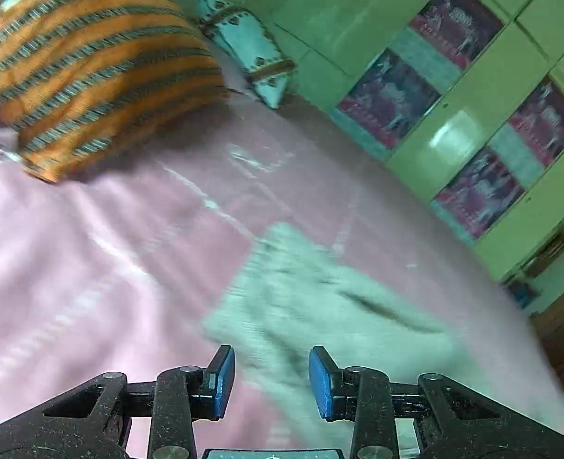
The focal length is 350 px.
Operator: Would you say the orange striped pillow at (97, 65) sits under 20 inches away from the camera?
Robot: Yes.
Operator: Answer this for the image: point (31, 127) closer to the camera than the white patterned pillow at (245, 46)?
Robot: Yes.
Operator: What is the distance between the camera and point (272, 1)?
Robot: Roughly 57.0 inches.
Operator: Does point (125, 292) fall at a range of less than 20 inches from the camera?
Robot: Yes.
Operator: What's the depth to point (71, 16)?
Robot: Roughly 8.2 inches.
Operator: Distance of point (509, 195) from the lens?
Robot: Roughly 67.4 inches.
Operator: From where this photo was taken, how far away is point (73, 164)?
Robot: Roughly 9.2 inches.
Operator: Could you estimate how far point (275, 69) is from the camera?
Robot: Roughly 31.0 inches.
